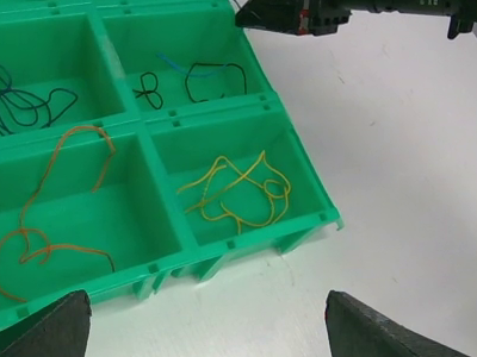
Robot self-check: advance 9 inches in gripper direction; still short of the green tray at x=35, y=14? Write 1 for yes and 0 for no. 1
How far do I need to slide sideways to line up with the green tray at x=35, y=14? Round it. Roughly 6 inches left.
